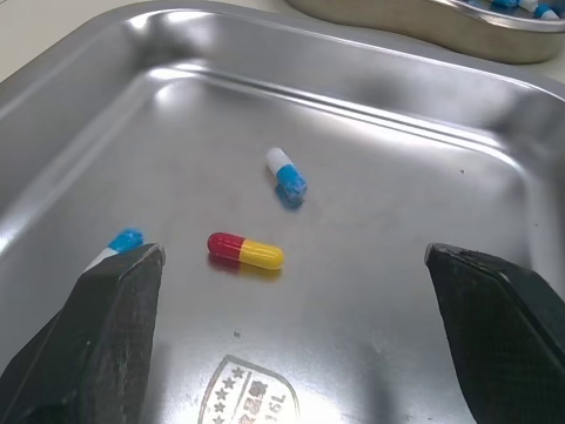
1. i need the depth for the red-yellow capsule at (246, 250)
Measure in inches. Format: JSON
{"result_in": 5.2}
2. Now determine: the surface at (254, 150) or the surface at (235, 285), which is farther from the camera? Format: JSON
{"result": "surface at (254, 150)"}
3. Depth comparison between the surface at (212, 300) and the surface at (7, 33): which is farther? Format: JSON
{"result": "surface at (7, 33)"}
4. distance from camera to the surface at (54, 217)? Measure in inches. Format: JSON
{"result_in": 5.4}
